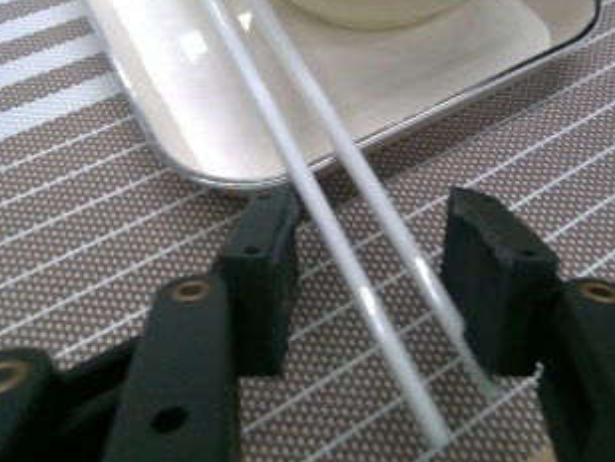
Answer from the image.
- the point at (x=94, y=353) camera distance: 4.3 in
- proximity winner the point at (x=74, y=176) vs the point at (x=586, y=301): the point at (x=586, y=301)
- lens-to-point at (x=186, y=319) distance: 2.6 in
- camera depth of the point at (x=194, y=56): 5.9 in
